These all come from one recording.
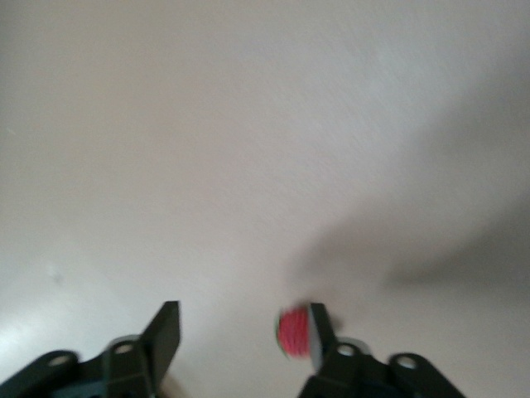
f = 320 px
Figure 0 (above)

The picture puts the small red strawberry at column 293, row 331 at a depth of 22 centimetres.
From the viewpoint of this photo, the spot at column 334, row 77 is 18 centimetres away.
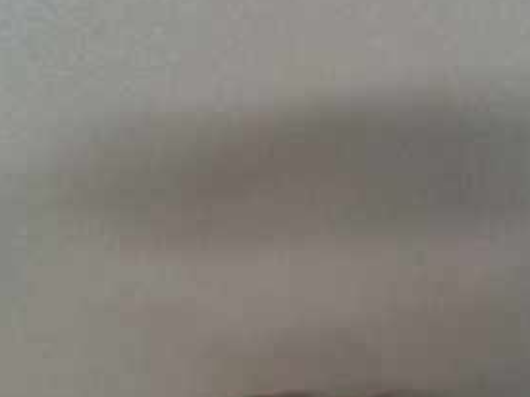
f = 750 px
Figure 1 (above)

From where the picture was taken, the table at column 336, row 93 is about 17 centimetres away.
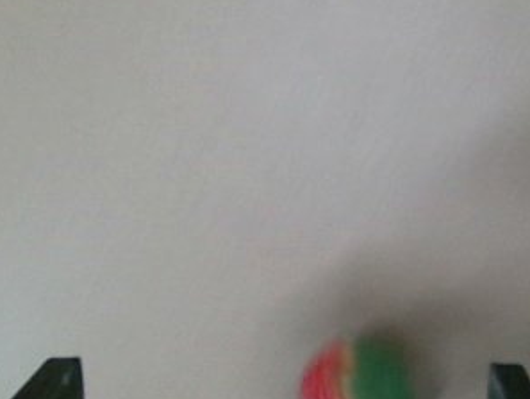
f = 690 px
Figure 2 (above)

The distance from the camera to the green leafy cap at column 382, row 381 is 21 centimetres.
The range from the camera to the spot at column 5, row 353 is 28 centimetres.
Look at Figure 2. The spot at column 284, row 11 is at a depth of 21 centimetres.
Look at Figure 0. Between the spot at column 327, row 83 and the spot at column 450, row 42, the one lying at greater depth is the spot at column 327, row 83.
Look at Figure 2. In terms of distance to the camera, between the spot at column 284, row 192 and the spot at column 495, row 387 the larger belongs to the spot at column 284, row 192.
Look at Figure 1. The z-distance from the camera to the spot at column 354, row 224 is 17 centimetres.
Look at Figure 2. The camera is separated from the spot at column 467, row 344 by 21 centimetres.
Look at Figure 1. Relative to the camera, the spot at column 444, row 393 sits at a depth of 18 centimetres.
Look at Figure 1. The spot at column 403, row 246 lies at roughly 17 centimetres from the camera.
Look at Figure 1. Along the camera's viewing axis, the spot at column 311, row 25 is 16 centimetres out.
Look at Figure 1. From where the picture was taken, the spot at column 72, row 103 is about 16 centimetres away.
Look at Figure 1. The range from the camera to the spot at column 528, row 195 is 17 centimetres.
